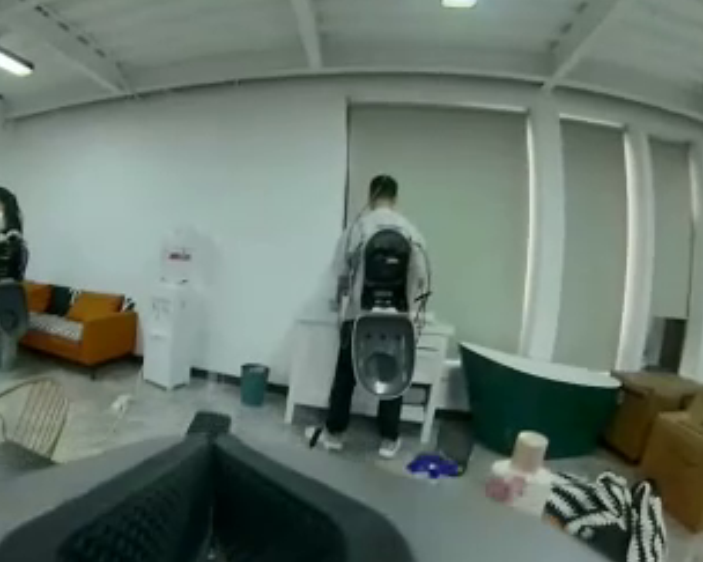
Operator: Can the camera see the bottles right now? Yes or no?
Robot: yes
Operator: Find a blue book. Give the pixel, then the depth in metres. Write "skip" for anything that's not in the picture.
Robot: skip
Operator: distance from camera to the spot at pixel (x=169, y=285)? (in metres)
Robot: 2.40
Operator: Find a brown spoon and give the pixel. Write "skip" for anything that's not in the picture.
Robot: skip
